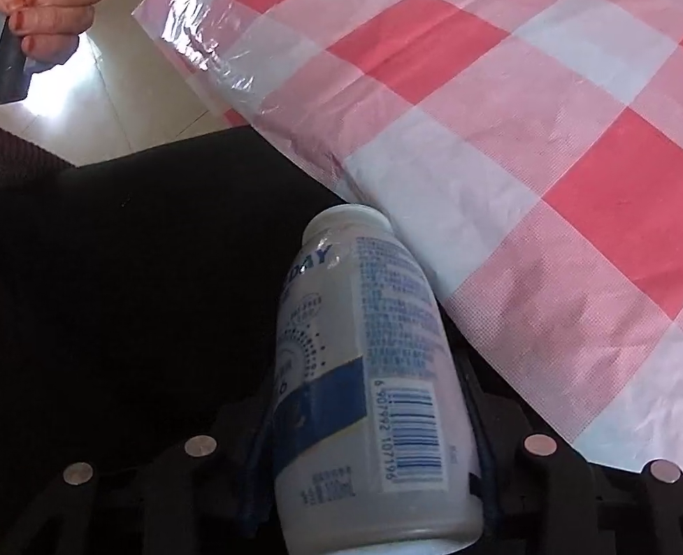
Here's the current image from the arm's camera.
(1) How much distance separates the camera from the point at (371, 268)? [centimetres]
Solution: Depth: 11.6 centimetres.
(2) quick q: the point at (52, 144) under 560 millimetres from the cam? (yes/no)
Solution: No
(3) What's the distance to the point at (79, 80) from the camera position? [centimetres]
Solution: The depth is 132.4 centimetres.
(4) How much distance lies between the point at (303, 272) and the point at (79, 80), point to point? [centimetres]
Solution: ~175.5 centimetres
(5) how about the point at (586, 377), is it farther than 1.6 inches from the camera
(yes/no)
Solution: Yes
